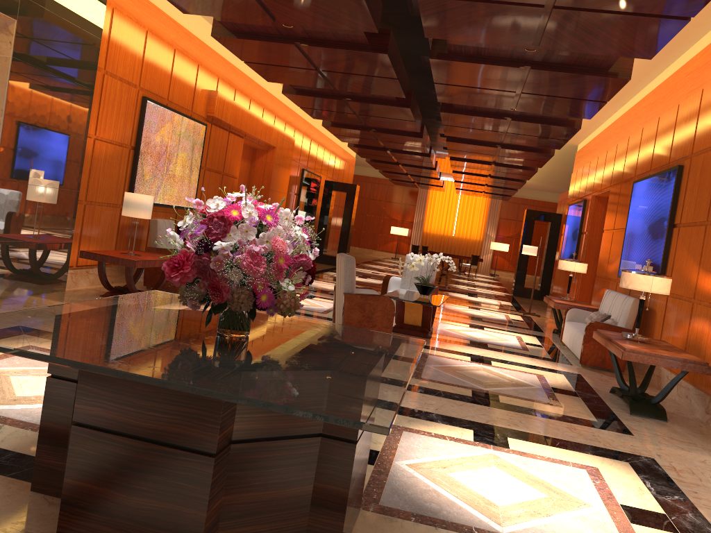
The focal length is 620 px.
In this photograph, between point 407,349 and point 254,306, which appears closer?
point 254,306

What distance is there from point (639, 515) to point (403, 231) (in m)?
25.3

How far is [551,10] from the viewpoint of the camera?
510 centimetres

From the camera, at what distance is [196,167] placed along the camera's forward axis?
10.1 m

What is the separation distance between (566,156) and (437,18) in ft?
43.2

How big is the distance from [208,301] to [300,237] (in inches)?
20.6

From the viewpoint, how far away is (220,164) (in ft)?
36.7

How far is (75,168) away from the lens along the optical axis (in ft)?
23.3

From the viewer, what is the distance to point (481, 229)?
94.6 feet

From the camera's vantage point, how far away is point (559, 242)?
2038 cm

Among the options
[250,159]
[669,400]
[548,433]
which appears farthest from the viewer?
[250,159]

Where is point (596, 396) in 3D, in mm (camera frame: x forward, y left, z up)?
(6033, -2366, -1518)

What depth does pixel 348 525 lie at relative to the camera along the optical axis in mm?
2480

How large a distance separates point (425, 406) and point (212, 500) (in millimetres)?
2930

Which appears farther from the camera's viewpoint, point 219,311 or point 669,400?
point 669,400

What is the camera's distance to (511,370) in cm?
669

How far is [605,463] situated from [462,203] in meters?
25.5

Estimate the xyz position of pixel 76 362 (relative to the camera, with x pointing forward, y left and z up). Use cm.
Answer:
(192, 87, -38)

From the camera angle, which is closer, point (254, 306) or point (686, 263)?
point (254, 306)

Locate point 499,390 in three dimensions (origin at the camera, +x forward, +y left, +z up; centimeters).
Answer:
(566, -133, -137)

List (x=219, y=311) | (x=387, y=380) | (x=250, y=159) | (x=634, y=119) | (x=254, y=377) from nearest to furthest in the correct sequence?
1. (x=254, y=377)
2. (x=387, y=380)
3. (x=219, y=311)
4. (x=634, y=119)
5. (x=250, y=159)

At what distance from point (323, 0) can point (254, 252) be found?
12.7ft

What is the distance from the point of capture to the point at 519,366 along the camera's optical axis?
6.96 m
